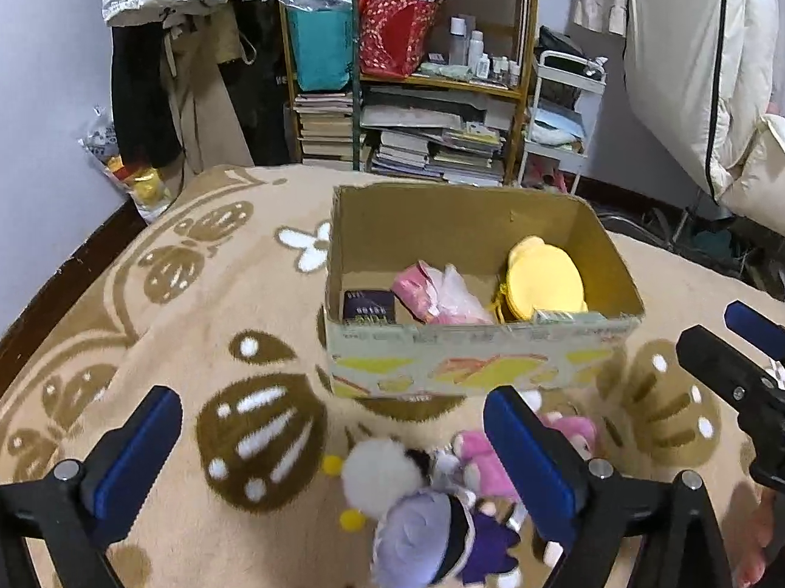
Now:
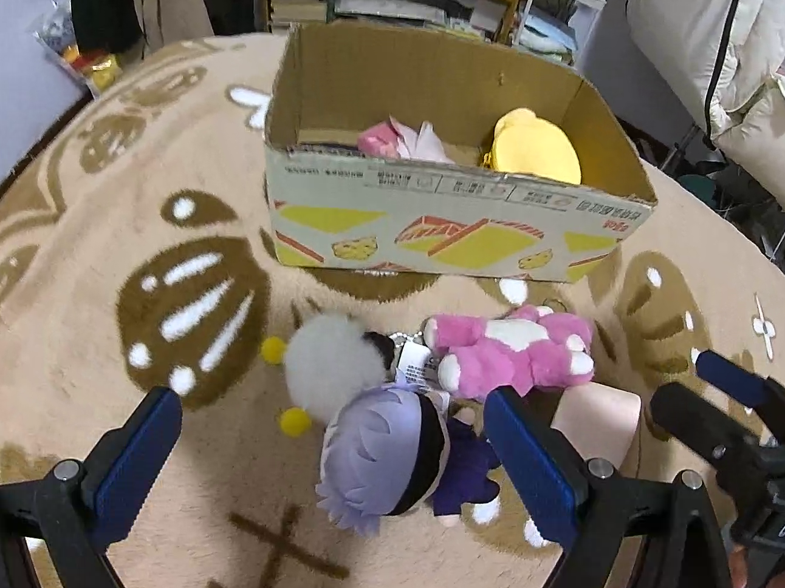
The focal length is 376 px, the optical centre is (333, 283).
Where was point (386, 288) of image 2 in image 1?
[421, 411]
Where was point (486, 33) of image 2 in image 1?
[500, 132]
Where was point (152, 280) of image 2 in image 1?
[226, 408]
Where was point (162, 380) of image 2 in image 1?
[238, 489]
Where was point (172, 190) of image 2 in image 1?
[237, 330]
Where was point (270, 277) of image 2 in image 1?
[326, 407]
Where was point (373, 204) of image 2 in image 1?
[409, 355]
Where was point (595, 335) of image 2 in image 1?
[600, 430]
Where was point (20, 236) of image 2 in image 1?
[92, 353]
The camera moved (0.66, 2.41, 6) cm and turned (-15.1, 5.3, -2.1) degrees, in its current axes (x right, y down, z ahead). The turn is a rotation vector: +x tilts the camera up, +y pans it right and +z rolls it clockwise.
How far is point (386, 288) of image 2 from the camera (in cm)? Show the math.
In image 1: (421, 411)
Lens distortion: too large to triangulate
Estimated depth ~ 25.1 cm
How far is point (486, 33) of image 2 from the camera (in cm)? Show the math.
In image 1: (500, 132)
Lens distortion: too large to triangulate
Estimated depth ~ 82.7 cm
